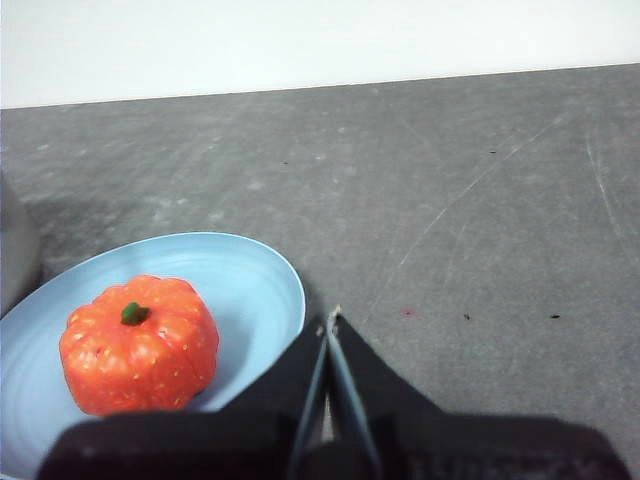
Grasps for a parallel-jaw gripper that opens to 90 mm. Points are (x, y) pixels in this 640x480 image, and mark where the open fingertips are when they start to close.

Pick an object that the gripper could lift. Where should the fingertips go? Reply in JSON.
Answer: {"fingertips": [[56, 391], [218, 309]]}

